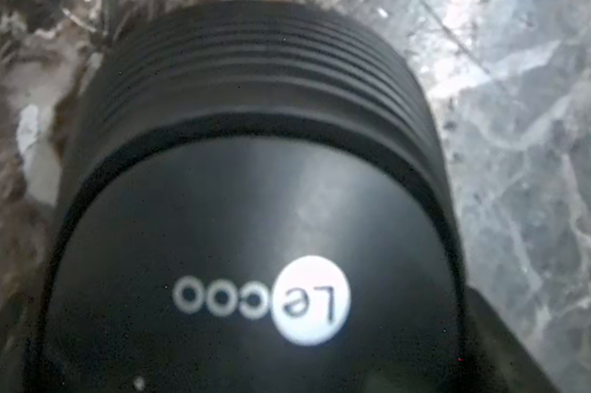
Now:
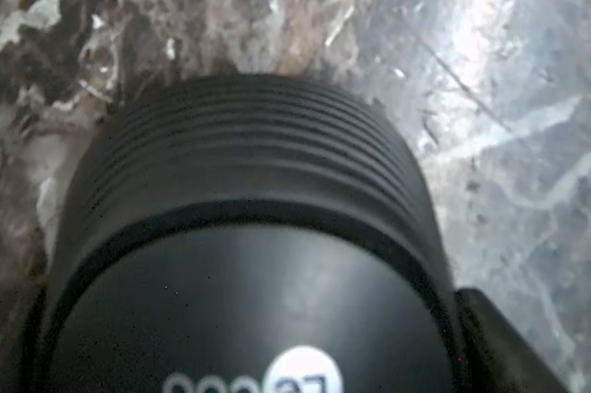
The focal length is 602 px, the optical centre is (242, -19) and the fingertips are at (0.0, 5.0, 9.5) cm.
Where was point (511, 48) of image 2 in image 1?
out of view
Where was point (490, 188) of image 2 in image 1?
[467, 127]
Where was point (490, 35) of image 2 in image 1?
out of view
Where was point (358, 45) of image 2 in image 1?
out of view
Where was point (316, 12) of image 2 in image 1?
out of view
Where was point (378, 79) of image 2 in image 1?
[362, 17]
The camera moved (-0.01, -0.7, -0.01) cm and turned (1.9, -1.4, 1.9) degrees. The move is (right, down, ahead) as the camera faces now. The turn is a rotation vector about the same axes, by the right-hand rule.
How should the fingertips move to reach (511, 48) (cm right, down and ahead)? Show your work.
In image 1: out of view, so can't triangulate
Depth ≈ 10.2 cm
Right of the camera = (x - centre x) × depth / focal length = (511 - 242) × 10.2 / 602 = 4.6 cm
Down from the camera = (y - centre y) × depth / focal length = (48 - (-19)) × 10.2 / 602 = 1.1 cm
Offset = (right, down, depth) - fingertips = (4.6, 1.1, 10.2) - (0.0, 5.0, 9.5) = (4.6, -3.9, 0.7) cm
Between the fingers? no
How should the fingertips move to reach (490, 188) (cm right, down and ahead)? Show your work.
In image 1: (467, 127)
Lens distortion: small, but non-square pixels can throw off triangulation
Depth ≈ 10.0 cm
Right of the camera ≈ 4.1 cm
Down from the camera ≈ 3.2 cm
Offset = (right, down, depth) - fingertips = (4.1, 3.2, 10.0) - (0.0, 5.0, 9.5) = (4.1, -1.8, 0.5) cm
Between the fingers? maybe
